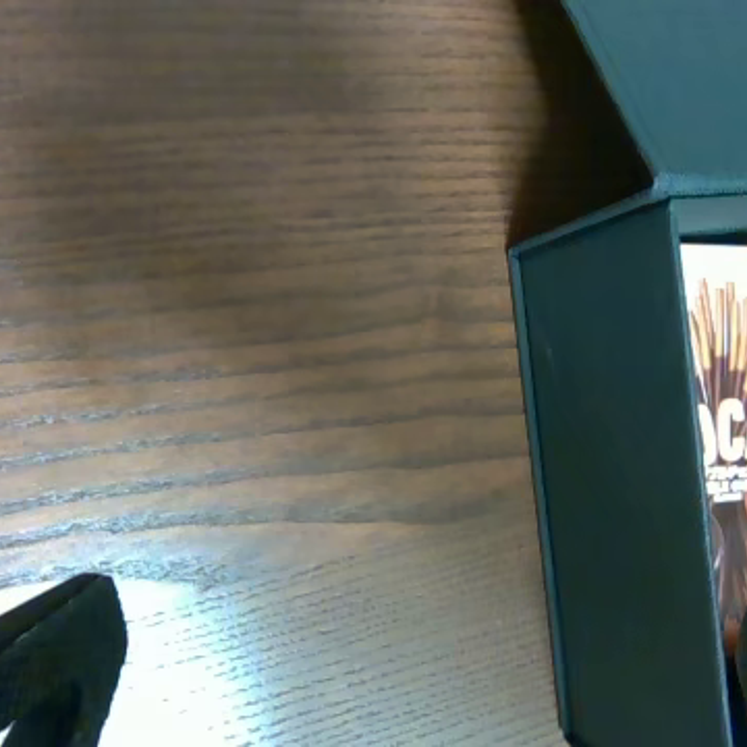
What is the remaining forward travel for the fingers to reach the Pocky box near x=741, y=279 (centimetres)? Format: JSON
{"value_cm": 15.3}
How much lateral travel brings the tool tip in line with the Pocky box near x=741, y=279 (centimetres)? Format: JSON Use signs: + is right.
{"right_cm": 11.0}
